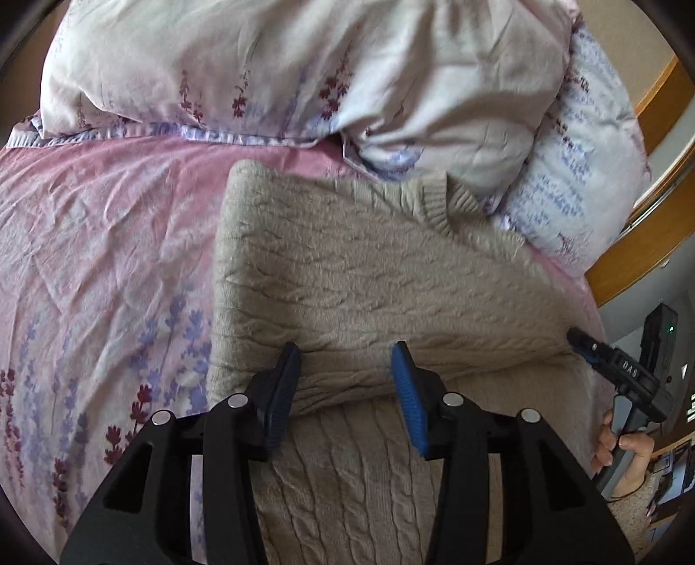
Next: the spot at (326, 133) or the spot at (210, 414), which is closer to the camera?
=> spot at (210, 414)
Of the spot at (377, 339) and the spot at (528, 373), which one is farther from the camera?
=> spot at (528, 373)
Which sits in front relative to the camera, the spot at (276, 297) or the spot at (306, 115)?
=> spot at (276, 297)
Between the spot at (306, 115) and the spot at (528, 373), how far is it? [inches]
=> 11.3
